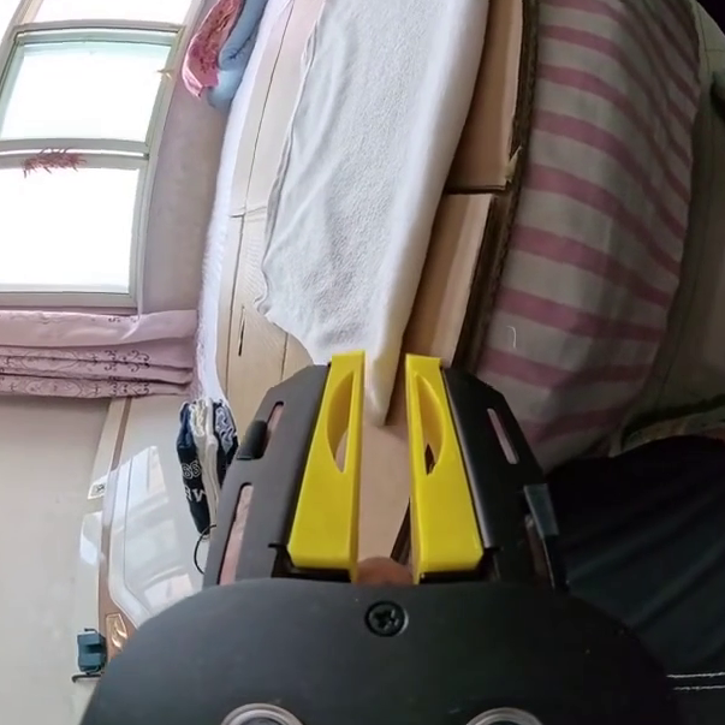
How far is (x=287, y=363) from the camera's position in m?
0.572

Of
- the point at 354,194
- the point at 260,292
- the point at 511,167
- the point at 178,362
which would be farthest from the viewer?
the point at 178,362

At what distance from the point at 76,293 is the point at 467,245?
147.32 inches

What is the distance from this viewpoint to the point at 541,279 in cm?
22.9

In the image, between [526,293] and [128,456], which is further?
[128,456]

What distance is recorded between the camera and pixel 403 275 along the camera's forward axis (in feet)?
0.876

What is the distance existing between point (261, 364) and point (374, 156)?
54.3 cm

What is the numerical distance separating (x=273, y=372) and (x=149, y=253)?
108.92 inches

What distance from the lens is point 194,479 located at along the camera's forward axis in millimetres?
1152

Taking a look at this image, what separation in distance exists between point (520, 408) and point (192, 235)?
3.156 m

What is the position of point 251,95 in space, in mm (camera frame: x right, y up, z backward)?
(-497, 1158, -1162)

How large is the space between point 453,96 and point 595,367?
10.63 inches

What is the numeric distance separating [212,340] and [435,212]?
1844 mm

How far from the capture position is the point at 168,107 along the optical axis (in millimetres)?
2127

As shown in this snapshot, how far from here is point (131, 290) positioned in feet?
9.202

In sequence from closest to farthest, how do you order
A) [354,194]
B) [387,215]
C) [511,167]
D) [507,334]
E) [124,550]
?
[511,167] < [507,334] < [387,215] < [354,194] < [124,550]

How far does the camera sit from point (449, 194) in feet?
0.806

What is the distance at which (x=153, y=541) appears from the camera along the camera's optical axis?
1457mm

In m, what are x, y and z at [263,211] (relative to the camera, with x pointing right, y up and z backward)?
(-0.254, 0.385, -0.795)

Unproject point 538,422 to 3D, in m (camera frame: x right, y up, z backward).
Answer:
(0.151, -0.052, -0.266)

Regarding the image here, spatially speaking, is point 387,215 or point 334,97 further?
point 334,97

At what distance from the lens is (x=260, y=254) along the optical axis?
2.605ft

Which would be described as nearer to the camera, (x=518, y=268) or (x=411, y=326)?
(x=518, y=268)
